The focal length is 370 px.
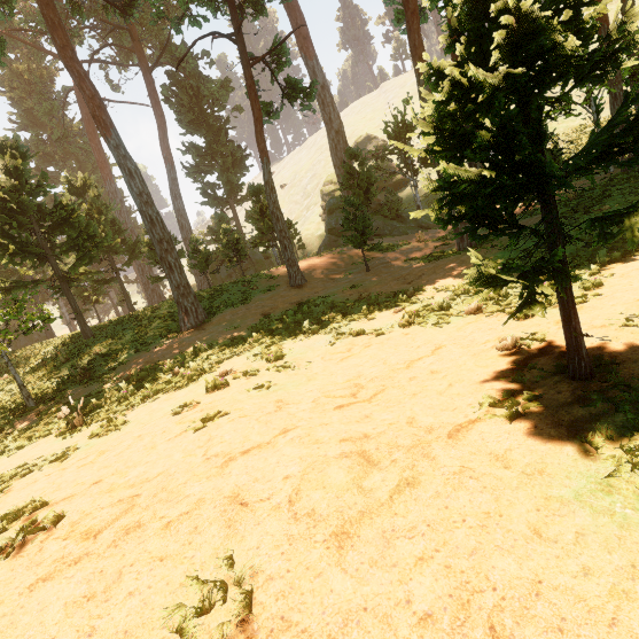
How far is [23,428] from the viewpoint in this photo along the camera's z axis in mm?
12699

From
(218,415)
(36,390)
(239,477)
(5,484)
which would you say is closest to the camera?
(239,477)

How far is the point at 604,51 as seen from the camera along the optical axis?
415cm

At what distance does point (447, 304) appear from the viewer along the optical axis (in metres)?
10.7

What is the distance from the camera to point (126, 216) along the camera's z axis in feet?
122

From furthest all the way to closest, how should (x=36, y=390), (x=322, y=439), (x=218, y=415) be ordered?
(x=36, y=390) > (x=218, y=415) > (x=322, y=439)

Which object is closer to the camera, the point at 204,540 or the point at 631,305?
the point at 204,540

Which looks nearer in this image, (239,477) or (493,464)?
(493,464)

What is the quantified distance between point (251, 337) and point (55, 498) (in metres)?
8.08

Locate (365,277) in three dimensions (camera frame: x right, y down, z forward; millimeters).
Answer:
(2134, -2011, 17167)

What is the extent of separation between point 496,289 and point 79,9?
28228 mm

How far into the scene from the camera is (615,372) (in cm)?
498

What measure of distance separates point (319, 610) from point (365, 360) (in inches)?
245

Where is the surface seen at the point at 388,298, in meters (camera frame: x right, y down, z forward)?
(2.61, -0.81, 13.97)

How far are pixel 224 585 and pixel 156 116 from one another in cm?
3970

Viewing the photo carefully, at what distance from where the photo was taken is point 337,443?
4827mm

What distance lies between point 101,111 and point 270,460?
1732 centimetres

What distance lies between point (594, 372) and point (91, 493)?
7298 mm

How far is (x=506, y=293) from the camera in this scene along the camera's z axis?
10250mm

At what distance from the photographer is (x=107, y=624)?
301 cm

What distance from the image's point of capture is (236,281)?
21.3 metres

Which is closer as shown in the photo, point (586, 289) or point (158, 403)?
point (586, 289)

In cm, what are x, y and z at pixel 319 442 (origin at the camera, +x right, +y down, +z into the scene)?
(0, 163, 492)
